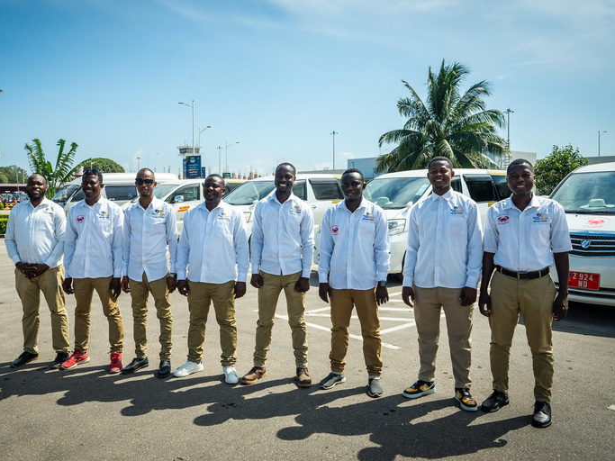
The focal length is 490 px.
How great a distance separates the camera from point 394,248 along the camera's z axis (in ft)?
27.5

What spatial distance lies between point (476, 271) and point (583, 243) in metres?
2.89

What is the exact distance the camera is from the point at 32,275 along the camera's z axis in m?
5.05

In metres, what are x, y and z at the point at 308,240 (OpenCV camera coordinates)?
(0.01, 0.10, 4.66)

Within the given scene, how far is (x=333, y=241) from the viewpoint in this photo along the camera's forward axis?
4.49m

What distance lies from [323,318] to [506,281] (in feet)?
10.7

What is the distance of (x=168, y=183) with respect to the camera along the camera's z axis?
15.4 m

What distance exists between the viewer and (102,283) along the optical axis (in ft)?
16.3

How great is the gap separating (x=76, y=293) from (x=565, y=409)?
454 centimetres

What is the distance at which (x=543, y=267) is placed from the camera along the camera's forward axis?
12.2 feet

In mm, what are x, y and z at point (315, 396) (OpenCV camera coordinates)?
(69, 1406, 4179)

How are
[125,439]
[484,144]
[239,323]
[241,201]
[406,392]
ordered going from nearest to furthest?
[125,439]
[406,392]
[239,323]
[241,201]
[484,144]

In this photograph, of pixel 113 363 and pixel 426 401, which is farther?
pixel 113 363

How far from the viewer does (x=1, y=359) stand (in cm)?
519

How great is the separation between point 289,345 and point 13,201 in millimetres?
56296

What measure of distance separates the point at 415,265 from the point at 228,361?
1.97m

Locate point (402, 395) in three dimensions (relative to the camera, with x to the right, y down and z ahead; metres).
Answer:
(0.80, 1.39, 4.15)

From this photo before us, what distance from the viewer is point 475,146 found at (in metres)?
24.7

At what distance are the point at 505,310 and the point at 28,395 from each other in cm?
405

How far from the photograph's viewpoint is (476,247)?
157 inches

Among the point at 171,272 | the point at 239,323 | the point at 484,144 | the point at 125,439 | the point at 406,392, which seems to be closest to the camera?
the point at 125,439

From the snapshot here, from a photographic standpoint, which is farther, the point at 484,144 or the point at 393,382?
the point at 484,144

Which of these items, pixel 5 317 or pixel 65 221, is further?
pixel 5 317
